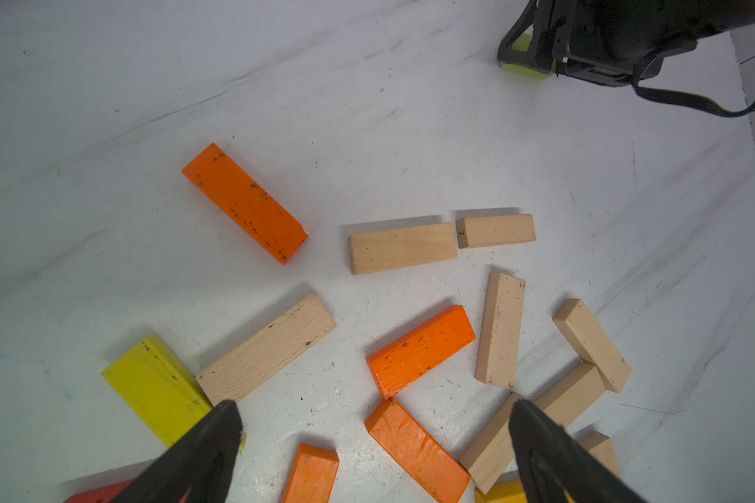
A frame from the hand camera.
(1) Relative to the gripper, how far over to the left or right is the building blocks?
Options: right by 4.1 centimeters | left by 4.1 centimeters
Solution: right by 4.1 centimeters
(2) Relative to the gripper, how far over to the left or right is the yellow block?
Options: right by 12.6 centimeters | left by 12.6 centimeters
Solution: left by 12.6 centimeters
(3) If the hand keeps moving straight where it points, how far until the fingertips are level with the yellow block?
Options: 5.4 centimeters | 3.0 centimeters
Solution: 5.4 centimeters
